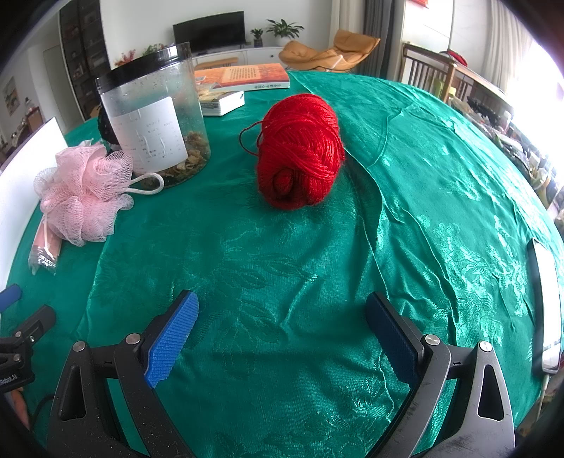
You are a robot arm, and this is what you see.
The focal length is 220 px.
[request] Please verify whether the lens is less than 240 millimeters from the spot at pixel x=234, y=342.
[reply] Yes.
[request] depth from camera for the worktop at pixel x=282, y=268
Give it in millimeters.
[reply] 126 millimeters.
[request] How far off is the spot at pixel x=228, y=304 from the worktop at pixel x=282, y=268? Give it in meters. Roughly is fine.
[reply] 0.04 meters.
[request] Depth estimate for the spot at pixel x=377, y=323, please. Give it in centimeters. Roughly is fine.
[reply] 9 centimeters.
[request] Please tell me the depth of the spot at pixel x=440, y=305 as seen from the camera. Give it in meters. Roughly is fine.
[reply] 0.10 meters.
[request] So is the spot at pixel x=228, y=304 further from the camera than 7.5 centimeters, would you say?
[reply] Yes.
